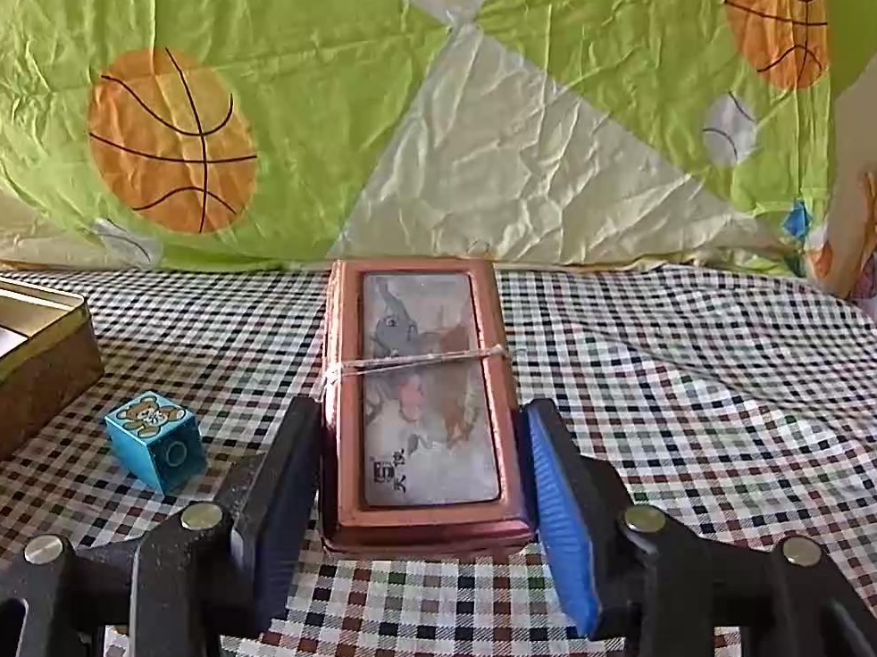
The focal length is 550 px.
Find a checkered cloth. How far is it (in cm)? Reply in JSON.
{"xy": [752, 406], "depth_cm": 27.3}
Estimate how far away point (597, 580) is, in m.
0.066
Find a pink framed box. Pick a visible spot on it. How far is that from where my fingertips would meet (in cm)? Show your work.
Where the fingertips would meet: at (423, 421), depth ~ 12.9 cm
Pink framed box: at (420, 459), depth ~ 10.4 cm
Forward = object depth - fingertip depth = 10.4 - 12.9 = -2.5 cm
Right of the fingertips ~ -0.1 cm
Down from the fingertips ~ 0.1 cm
Total distance = sqrt(forward**2 + right**2 + down**2) = sqrt((-2.5)**2 + (-0.1)**2 + 0.1**2) = 2.5 cm
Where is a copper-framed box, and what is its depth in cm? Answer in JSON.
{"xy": [494, 523], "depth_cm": 9.6}
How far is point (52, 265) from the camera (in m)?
0.474
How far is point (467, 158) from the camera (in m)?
0.426
